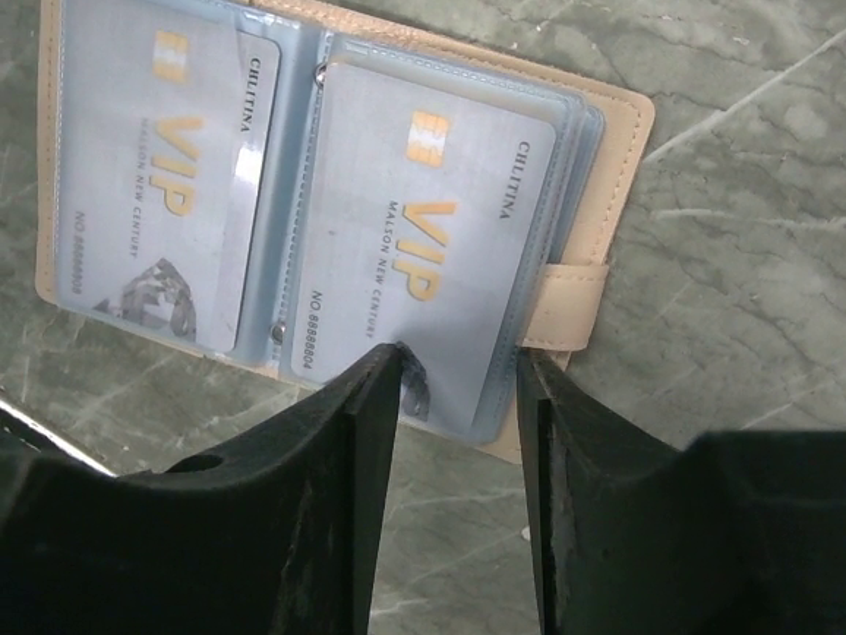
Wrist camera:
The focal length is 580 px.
**Question:** Compute the real length of the card holder seen at column 290, row 195.
**Answer:** 134 millimeters

**Question:** How far into the scene is the grey VIP credit card seen at column 167, row 91, counting from the camera?
**Answer:** 143 millimeters

**Question:** What would the grey VIP credit card seen at column 167, row 91 measure tip to tip?
**Answer:** 86 millimeters

**Question:** Any idea how wide the card holder seen at column 290, row 195 is?
**Answer:** 96 millimeters

**Question:** Work out how far the card holder seen at column 290, row 195 is from the camera's viewpoint.
**Answer:** 149 millimeters

